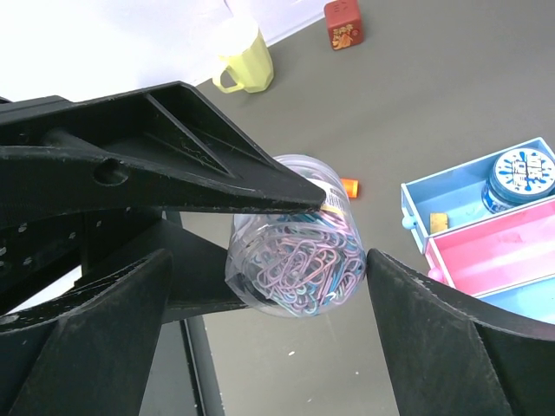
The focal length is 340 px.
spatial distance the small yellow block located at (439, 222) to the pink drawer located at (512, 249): 92 mm
